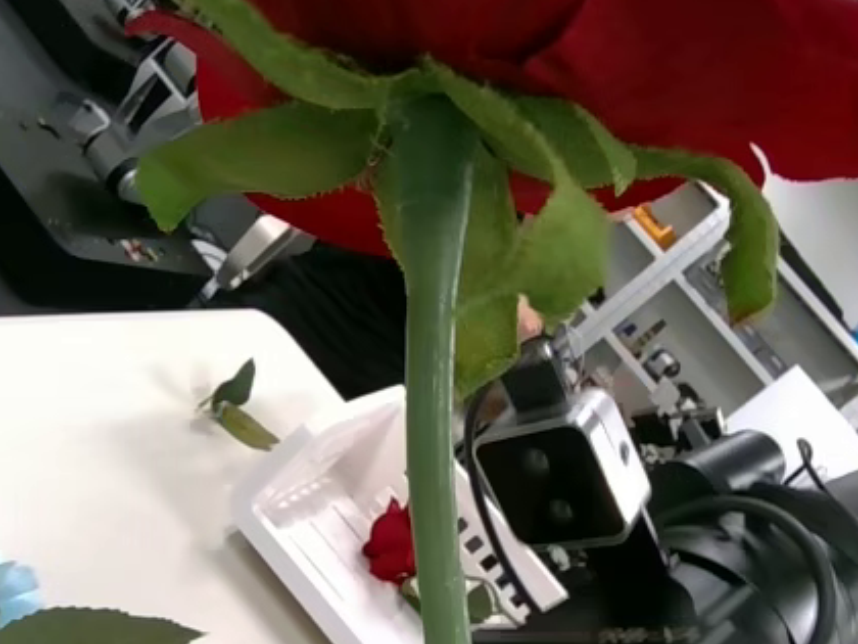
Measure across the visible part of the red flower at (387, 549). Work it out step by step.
Physical span ≈ 6.7 cm
Edges: (384, 515), (391, 582)
Apparent span = sqrt((391 - 384)^2 + (582 - 515)^2) = 67 px
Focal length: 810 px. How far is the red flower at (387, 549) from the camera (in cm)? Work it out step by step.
Distance from the camera = focal length * physical span / apparent span = 810 * 6.7 / 67 = 81.0 cm
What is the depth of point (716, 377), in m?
4.896
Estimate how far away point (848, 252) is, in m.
4.705
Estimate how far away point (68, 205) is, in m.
2.102
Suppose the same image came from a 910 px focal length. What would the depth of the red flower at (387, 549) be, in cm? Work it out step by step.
Distance from the camera = focal length * physical span / apparent span = 910 * 6.7 / 67 = 91.0 cm
